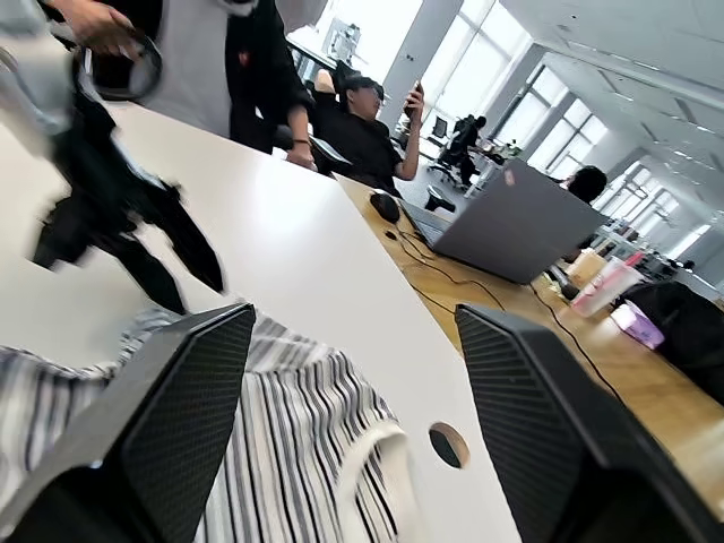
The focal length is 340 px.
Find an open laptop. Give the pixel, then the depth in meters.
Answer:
(509, 232), 0.755 meters

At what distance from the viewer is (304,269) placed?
455 mm

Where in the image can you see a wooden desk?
(554, 328)

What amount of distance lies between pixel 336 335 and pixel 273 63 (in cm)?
101.0

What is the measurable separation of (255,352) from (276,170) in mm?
478

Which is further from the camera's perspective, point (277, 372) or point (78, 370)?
point (277, 372)

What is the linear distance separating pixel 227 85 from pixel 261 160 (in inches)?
21.05

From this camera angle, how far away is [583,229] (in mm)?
779

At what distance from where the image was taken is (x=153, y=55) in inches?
9.46

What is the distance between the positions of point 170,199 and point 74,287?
0.108 m

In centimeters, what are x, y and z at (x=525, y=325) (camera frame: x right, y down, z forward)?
(3.7, 0.7, 7.6)

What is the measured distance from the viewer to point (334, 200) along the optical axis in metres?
0.700

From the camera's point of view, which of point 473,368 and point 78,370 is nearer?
point 473,368

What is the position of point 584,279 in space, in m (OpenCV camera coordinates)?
(0.685, -0.038, 1.047)

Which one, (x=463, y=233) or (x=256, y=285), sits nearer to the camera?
(x=256, y=285)

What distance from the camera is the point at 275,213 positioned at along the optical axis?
53.9cm

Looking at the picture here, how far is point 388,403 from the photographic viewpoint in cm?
34.4

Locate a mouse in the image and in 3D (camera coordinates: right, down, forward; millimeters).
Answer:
(385,206), at (60, -199, 795)

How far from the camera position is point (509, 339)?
2.83 inches

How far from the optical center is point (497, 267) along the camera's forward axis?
0.835m
